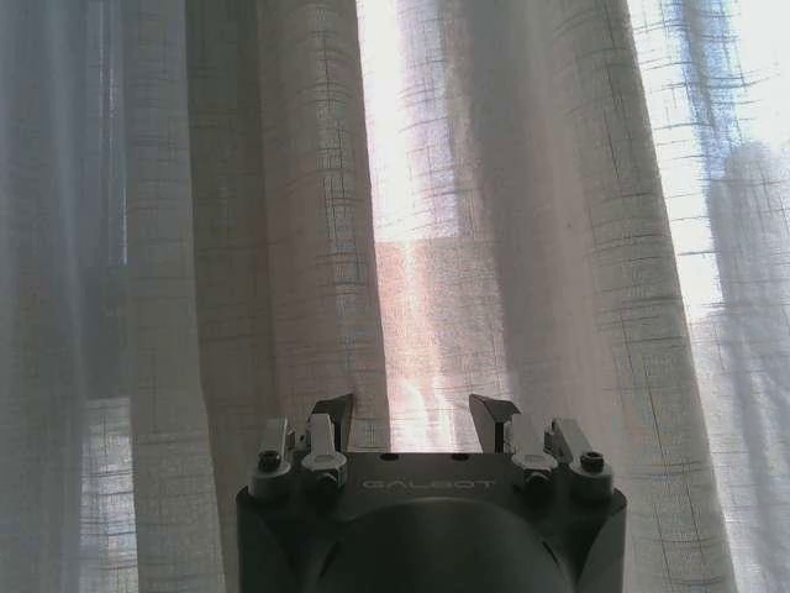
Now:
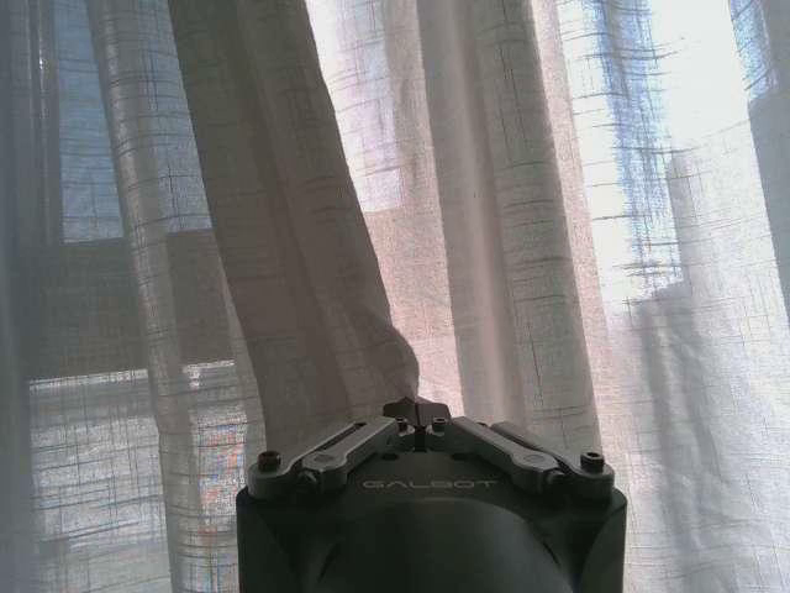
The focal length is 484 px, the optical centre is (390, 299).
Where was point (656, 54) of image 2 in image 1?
[744, 82]
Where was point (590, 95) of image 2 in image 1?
[674, 126]
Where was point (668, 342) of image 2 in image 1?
[763, 388]
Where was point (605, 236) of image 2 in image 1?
[692, 272]
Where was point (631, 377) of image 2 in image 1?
[723, 424]
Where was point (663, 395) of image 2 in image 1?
[759, 446]
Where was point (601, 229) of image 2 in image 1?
[688, 265]
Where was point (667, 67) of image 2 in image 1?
[756, 95]
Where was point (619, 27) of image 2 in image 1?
[704, 56]
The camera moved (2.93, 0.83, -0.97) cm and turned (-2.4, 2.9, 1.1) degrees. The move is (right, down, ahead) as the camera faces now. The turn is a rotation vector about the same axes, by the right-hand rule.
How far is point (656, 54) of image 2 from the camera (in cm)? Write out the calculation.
Match in image 1: (744, 82)
Lens distortion: small
With the camera's turn undone = (744, 82) rotated by (2.4, -2.9, -1.1) degrees = (710, 59)
Disparity in x = 710 - 656 = 54 px
Pixels from centre = 710 - 390 = 320 px
Depth = (focal length · move right - pixels from centre · move ahead) / disparity = (484 · 2.93 - 320 · (-0.97)) / 54 = (1418.12 - (-310.4)) / 54 = 1728.52 / 54 = 32.0 cm
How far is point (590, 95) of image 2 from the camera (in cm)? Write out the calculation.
Match in image 1: (674, 126)
Lens distortion: small
With the camera's turn undone = (674, 126) rotated by (2.4, -2.9, -1.1) degrees = (643, 103)
Disparity in x = 643 - 590 = 53 px
Pixels from centre = 643 - 390 = 253 px
Depth = (focal length · move right - pixels from centre · move ahead) / disparity = (484 · 2.93 - 253 · (-0.97)) / 53 = (1418.12 - (-245.41)) / 53 = 1663.53 / 53 = 31.4 cm
